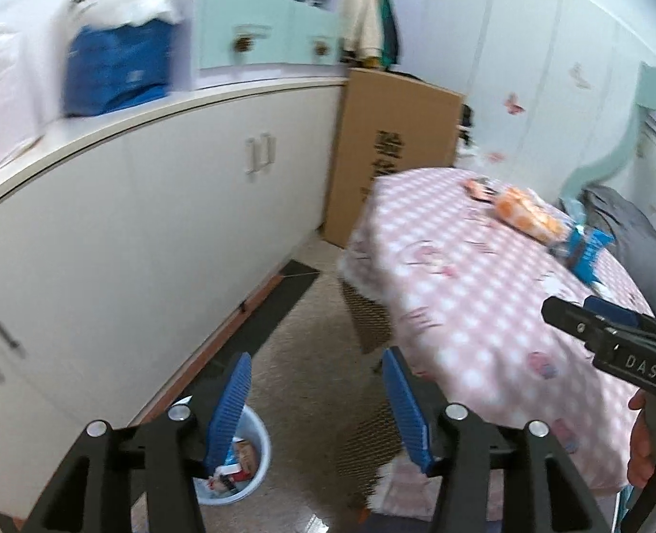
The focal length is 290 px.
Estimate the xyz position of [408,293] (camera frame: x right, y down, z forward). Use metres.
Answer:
(0.064, 0.021, 0.228)

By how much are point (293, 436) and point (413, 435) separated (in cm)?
80.3

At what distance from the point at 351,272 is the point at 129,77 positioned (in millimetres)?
645

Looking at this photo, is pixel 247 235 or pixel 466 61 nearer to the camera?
pixel 247 235

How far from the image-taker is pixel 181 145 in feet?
1.622

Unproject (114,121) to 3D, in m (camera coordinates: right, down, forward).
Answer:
(-0.355, -0.252, 0.353)

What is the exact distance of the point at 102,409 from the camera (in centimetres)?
48.4

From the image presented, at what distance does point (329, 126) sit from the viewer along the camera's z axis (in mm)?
1065

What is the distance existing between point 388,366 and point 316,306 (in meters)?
1.029

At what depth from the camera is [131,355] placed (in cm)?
55.8

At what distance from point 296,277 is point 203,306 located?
0.504 meters

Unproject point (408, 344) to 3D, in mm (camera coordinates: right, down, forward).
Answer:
(62, 59, 213)

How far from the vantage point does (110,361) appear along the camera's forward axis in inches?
19.43

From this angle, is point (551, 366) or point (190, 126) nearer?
point (551, 366)

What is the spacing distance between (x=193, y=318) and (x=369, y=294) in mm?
507

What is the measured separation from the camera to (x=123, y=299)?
0.493 metres

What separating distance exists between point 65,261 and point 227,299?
585 millimetres

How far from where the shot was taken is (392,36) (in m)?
1.027

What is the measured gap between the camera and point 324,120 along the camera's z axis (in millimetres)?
1000

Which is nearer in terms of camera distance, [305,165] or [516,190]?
[516,190]

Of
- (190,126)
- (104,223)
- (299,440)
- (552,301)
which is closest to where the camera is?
(552,301)

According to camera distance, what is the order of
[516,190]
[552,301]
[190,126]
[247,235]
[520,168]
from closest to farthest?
1. [552,301]
2. [516,190]
3. [190,126]
4. [247,235]
5. [520,168]

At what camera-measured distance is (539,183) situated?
1398 mm
